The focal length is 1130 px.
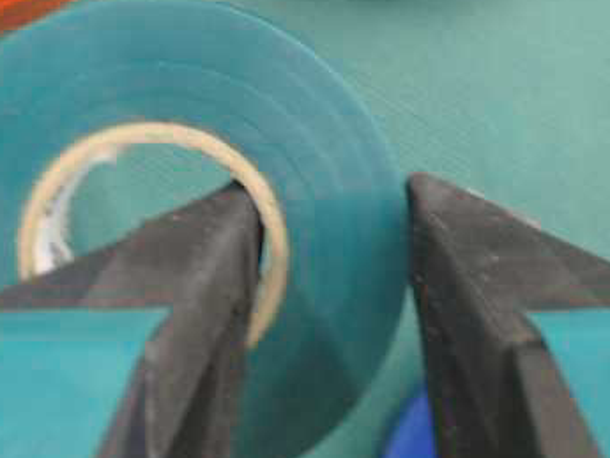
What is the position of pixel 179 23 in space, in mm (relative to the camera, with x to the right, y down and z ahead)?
(-15, -24, 130)

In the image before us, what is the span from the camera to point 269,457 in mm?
140

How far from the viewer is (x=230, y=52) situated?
131mm

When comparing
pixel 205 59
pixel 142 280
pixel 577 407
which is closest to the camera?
pixel 577 407

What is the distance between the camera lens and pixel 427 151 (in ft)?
0.774

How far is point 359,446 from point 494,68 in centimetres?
8.4

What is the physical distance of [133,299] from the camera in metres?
0.097

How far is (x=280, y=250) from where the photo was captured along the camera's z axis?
13.6 cm

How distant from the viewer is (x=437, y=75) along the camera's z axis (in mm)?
236

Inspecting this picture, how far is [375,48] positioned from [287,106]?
10.8cm

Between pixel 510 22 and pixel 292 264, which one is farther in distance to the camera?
pixel 510 22

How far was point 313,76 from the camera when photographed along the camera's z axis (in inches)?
5.19

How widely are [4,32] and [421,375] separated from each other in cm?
11.2

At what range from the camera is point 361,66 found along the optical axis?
236 mm

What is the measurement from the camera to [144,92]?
132mm

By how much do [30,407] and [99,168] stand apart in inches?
6.38

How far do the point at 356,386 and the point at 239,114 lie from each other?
0.036 metres

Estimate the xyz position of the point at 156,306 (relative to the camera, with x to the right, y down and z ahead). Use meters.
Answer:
(-0.012, 0.006, 0.095)

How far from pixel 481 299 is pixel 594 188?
0.148 meters

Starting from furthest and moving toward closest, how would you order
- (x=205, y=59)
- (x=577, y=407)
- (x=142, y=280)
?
(x=205, y=59)
(x=142, y=280)
(x=577, y=407)

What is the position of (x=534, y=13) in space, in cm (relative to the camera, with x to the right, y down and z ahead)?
(4.9, -4.6, 23.7)

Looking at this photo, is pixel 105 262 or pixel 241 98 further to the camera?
pixel 241 98
